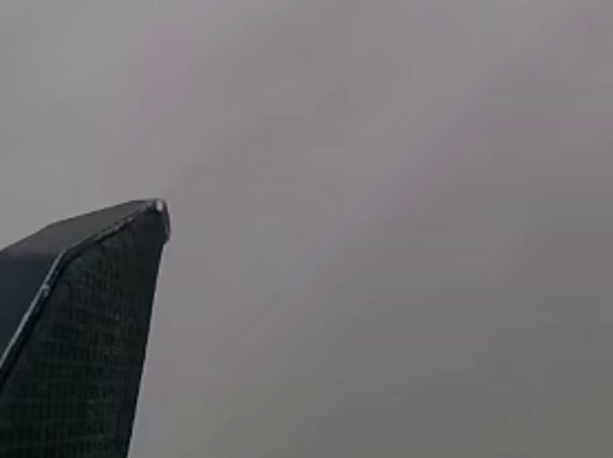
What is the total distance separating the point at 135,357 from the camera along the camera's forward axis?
0.093m

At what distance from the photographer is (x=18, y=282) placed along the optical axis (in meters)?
0.074

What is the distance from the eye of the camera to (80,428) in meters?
0.076

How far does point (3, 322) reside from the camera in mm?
69
